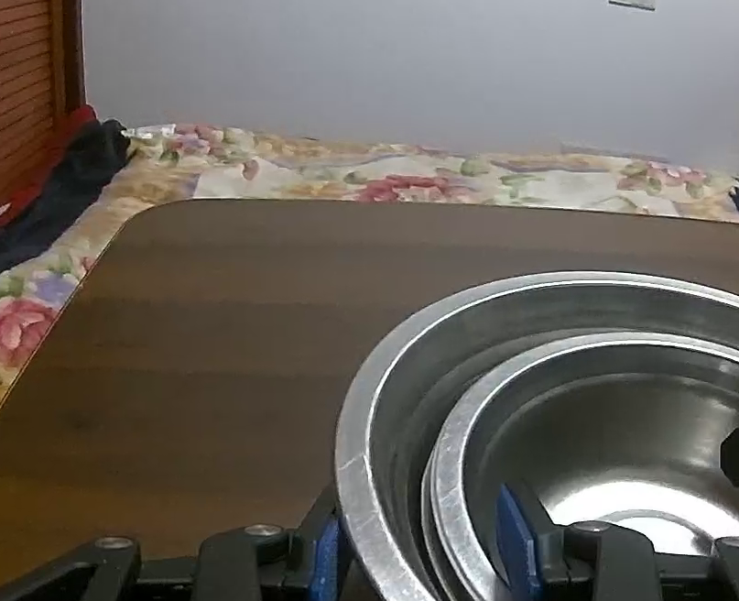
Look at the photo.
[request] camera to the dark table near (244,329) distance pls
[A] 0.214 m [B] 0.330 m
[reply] B
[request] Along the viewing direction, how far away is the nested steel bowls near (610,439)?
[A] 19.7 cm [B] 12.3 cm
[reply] A
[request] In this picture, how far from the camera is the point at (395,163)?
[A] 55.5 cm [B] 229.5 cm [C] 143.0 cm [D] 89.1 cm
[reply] C
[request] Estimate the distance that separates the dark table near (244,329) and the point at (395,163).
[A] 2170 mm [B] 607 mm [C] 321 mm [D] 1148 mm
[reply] D
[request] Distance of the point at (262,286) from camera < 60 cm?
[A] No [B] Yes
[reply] B
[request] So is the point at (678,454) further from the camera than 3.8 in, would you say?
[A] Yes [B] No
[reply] A
